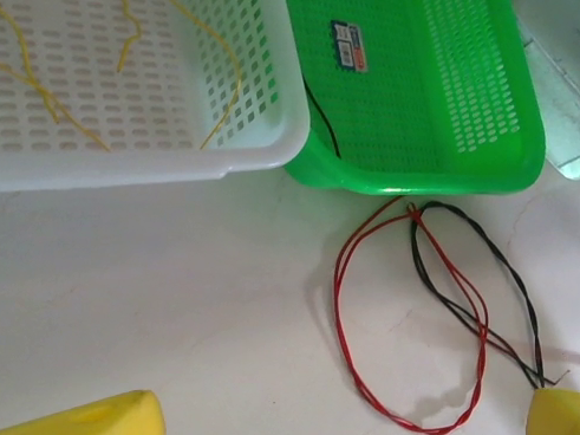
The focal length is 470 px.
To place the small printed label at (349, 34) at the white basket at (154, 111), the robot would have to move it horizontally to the left in the image.
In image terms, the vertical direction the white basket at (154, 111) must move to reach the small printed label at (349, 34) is up.
